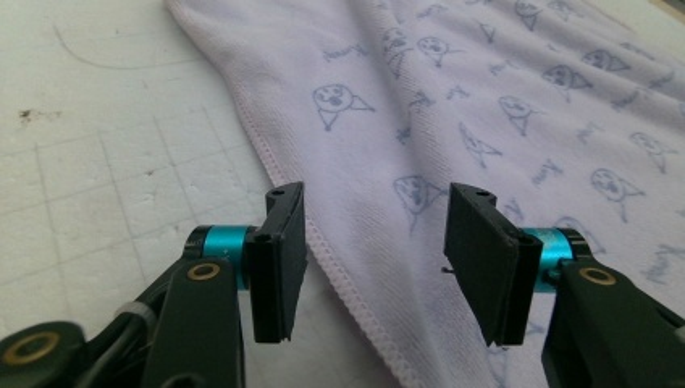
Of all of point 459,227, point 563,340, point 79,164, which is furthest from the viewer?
point 79,164

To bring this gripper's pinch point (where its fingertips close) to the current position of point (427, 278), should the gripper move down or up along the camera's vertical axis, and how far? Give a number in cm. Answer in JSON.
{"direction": "down", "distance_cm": 1.9}

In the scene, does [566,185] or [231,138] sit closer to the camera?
[231,138]

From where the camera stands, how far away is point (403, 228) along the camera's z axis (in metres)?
0.119

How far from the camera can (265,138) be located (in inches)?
5.30

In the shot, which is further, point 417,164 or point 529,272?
point 417,164

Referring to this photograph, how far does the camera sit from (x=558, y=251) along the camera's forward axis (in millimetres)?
74

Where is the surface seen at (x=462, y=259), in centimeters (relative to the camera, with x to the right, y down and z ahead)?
(3.1, 1.7, 9.1)

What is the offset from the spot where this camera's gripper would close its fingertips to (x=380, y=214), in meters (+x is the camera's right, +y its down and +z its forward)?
(0.003, 0.000, 0.008)

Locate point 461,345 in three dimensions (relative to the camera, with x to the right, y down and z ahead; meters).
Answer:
(0.033, 0.042, 0.097)

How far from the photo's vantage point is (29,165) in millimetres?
120

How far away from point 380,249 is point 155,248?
0.073 metres

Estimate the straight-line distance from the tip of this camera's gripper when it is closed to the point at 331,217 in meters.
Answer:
0.013

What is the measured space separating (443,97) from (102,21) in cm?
16.8

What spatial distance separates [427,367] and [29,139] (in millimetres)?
153

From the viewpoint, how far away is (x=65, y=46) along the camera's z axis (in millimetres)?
153

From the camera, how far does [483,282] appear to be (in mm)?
79

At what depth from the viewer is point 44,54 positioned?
0.148 m

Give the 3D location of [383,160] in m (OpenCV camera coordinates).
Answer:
(0.017, -0.014, 0.146)

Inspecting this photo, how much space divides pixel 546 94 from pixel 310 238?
0.589 ft

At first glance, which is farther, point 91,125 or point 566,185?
point 566,185

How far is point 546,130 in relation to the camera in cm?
18.8

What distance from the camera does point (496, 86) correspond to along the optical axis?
0.198m

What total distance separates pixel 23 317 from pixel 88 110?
3.12 inches

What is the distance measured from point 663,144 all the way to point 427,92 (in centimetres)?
15.3

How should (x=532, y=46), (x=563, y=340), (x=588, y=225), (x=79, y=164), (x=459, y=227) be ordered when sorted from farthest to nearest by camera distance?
(x=532, y=46) > (x=588, y=225) > (x=79, y=164) > (x=459, y=227) > (x=563, y=340)

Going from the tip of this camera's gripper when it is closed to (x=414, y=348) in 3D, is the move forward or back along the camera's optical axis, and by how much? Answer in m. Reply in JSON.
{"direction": "back", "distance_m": 0.020}
